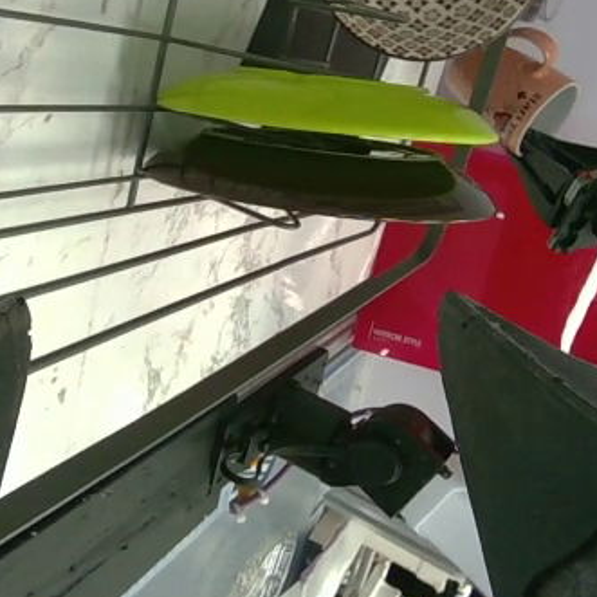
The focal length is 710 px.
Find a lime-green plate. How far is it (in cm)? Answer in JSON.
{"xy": [267, 98], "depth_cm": 26.3}
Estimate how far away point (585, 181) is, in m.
0.50
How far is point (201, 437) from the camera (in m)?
0.51
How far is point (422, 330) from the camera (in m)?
0.78
